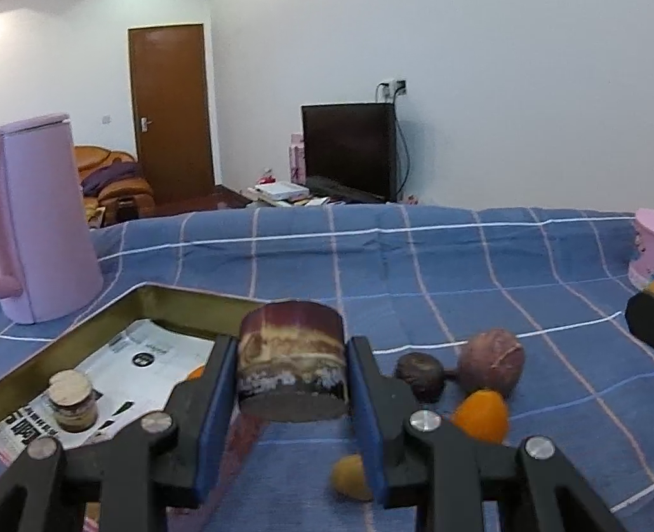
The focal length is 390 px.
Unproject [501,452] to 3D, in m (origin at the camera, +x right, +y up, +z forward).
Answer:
(0.040, -0.042, 0.073)

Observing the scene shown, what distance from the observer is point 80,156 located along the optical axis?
123.42 inches

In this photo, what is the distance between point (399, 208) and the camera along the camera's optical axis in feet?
1.522

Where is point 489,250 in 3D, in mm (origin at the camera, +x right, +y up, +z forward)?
(192, 16, 429)

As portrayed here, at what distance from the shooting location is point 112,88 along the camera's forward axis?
3.360m

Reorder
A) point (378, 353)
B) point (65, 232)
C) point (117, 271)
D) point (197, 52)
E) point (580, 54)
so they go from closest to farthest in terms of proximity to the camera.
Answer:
point (378, 353) < point (65, 232) < point (117, 271) < point (580, 54) < point (197, 52)

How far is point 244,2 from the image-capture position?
281.6 cm

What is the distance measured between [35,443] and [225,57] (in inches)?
163.45

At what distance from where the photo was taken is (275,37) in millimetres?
2509

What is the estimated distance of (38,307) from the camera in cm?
32.7

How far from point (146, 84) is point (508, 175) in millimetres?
3830

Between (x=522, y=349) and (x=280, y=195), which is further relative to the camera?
(x=280, y=195)

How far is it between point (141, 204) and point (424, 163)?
2381 millimetres

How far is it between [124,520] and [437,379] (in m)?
0.225

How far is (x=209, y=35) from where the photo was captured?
374.3cm

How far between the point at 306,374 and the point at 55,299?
1.210ft

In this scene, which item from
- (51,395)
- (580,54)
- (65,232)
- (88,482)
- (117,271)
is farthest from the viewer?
(580,54)

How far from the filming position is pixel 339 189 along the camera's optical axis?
6.606ft

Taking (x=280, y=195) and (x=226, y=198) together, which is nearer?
(x=280, y=195)

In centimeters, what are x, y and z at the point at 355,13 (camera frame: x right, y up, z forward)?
(17.9, 132.8, 174.6)

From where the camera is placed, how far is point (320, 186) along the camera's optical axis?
2.154m

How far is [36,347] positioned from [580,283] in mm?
590

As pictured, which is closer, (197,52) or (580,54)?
(580,54)
